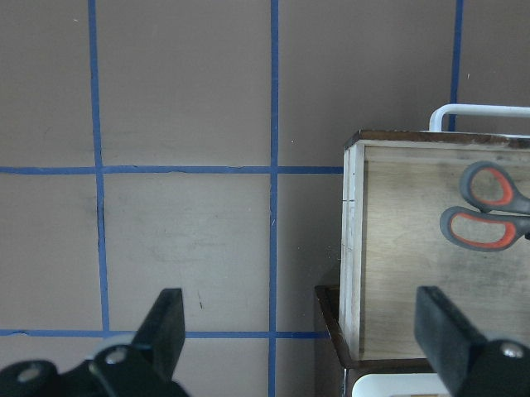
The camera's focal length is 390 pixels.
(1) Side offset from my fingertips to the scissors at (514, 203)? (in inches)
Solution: About 8.7in right.
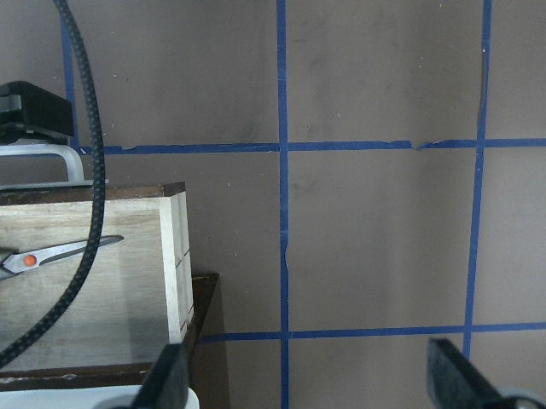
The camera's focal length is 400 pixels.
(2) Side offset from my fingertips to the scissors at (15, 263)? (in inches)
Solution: About 9.7in left.
